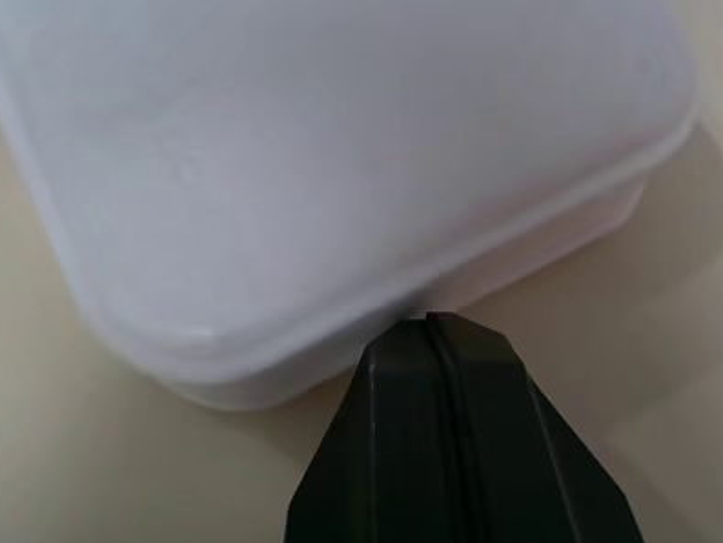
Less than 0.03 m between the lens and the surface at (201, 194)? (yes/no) no
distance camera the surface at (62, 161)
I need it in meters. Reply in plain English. The depth is 0.086 m.
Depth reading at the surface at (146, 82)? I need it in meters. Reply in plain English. About 0.089 m from the camera.
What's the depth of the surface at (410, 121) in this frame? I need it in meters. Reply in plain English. Estimated at 0.086 m.
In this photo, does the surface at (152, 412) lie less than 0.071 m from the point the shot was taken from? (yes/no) no
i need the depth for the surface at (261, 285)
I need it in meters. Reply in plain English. Somewhere near 0.079 m.
